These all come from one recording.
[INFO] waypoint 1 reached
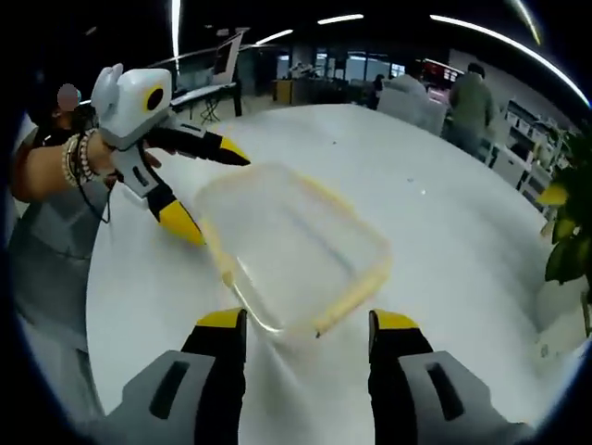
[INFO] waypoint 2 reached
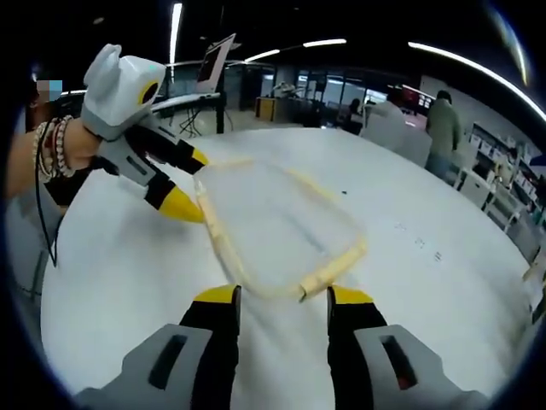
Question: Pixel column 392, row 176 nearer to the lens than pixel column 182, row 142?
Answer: No.

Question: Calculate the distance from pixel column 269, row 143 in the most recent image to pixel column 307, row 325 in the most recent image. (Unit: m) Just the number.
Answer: 0.511

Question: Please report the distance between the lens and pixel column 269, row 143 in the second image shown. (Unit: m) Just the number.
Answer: 0.538

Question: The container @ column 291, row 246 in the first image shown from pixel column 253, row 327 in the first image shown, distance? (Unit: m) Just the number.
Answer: 0.103

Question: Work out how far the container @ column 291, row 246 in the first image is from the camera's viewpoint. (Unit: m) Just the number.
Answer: 0.226

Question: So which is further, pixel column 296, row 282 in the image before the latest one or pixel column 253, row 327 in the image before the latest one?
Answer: pixel column 296, row 282 in the image before the latest one

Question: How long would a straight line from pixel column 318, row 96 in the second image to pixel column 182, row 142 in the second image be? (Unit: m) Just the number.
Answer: 5.356

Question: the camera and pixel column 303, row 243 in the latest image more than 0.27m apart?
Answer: No.

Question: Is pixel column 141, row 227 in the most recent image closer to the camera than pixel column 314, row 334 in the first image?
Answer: No.

